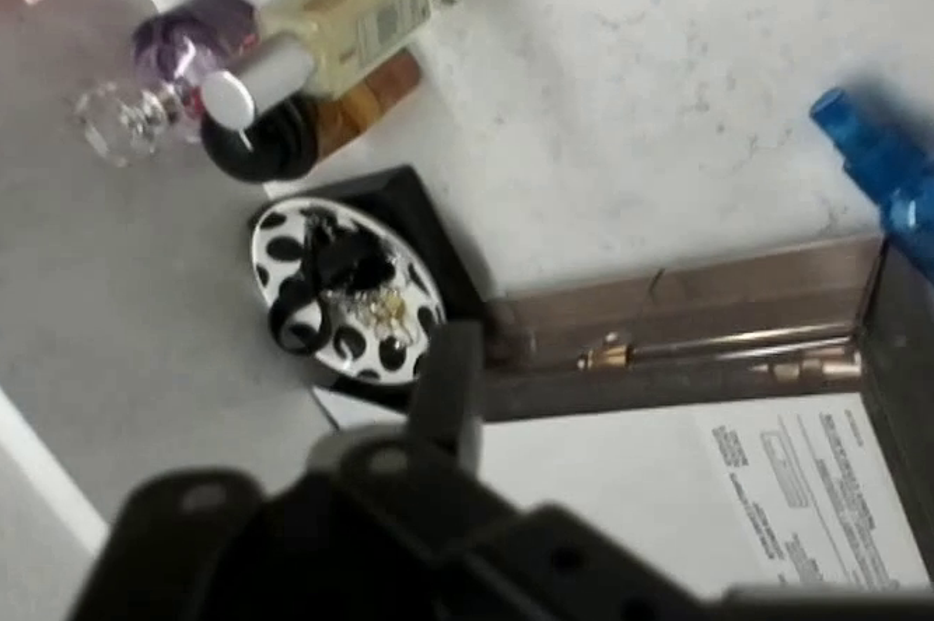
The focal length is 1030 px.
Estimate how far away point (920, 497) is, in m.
0.346
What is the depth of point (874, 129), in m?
0.332
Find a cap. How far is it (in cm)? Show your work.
Location: (282, 66)
Opposite edges: (209, 114), (305, 46)
Size in the image = sqrt((305 - 209)^2 + (114 - 46)^2) = 118 px
Actual size: about 3.5 cm
Distance = focal length * actual size / size in the image = 1030 * 3.5 / 118 = 30.6 cm
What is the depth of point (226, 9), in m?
0.419
